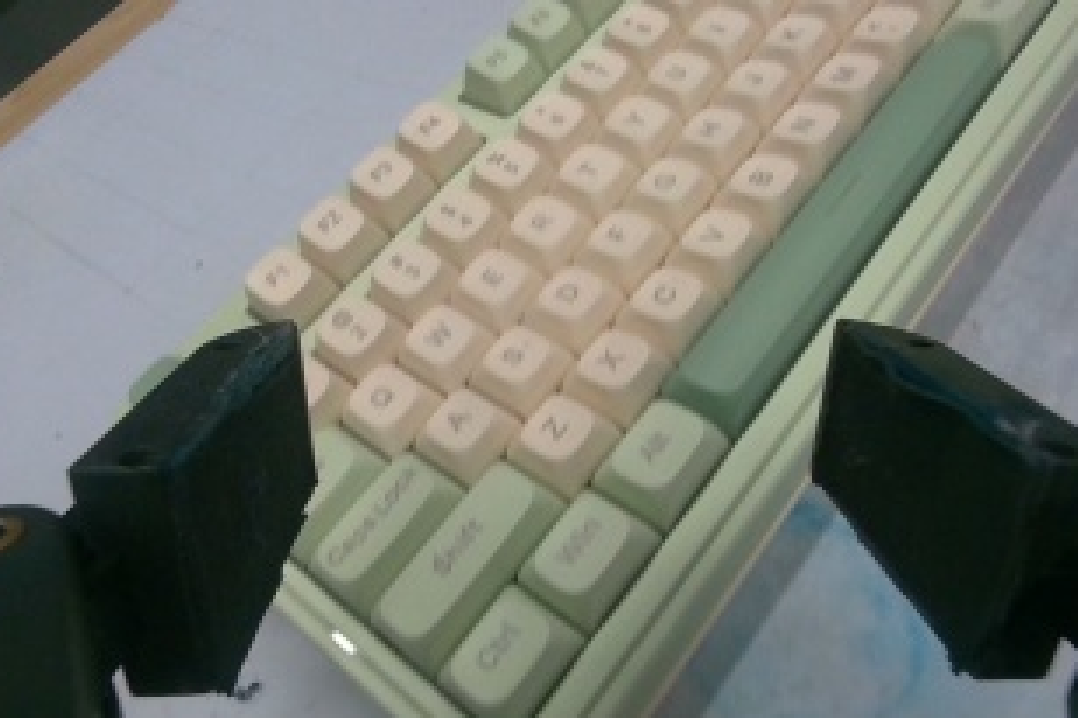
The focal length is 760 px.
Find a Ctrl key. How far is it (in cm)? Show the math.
Position in the image: (516, 653)
Opposite edges: (472, 713), (547, 612)
Apparent size = sqrt((547 - 472)**2 + (713 - 612)**2) = 126 px
Real size ~ 2.1 cm
Depth = focal length * real size / apparent size = 760 * 2.1 / 126 = 12.7 cm
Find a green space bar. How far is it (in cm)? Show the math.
Position in the image: (743, 355)
Opposite edges: (809, 204), (874, 251)
Apparent size = sqrt((874 - 809)**2 + (251 - 204)**2) = 80 px
Real size ~ 1.7 cm
Depth = focal length * real size / apparent size = 760 * 1.7 / 80 = 16.1 cm
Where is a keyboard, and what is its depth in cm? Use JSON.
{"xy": [698, 176], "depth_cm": 17.5}
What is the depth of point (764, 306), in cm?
15.5
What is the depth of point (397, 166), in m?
0.195
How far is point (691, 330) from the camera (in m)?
0.157
